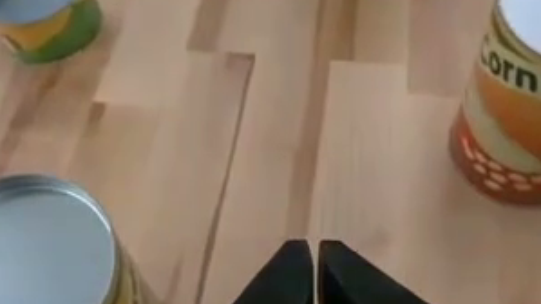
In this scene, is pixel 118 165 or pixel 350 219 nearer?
pixel 350 219

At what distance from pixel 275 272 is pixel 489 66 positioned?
181 millimetres

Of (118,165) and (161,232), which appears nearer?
(161,232)

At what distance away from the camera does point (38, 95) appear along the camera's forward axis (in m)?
0.341

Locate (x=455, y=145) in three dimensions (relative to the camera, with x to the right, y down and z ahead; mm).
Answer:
(92, -3, 295)

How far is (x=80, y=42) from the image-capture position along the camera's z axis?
35.6 centimetres

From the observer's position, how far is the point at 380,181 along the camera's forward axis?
29.7 centimetres

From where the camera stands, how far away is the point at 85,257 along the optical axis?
6.96 inches

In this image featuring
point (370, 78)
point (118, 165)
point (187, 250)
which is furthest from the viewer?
point (370, 78)

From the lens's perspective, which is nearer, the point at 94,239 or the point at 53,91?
the point at 94,239

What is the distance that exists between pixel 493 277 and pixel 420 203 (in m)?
0.048

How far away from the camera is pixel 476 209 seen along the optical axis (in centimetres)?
28.5

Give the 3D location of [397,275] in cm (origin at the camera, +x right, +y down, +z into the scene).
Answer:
(5.8, 5.7, 26.8)

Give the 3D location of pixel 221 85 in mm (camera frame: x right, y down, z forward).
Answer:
(-28, -38, 337)

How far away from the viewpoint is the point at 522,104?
230 millimetres

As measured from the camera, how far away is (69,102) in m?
0.337

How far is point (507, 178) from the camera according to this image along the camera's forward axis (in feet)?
0.886

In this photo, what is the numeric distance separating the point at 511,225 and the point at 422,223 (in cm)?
4.1

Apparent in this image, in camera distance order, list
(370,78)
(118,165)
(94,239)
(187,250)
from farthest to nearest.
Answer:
(370,78) → (118,165) → (187,250) → (94,239)

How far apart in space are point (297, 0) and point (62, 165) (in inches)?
6.93

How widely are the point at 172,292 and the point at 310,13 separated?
19.3 cm

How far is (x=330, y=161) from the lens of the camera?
30.5cm

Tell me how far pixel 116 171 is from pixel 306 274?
9.34 inches
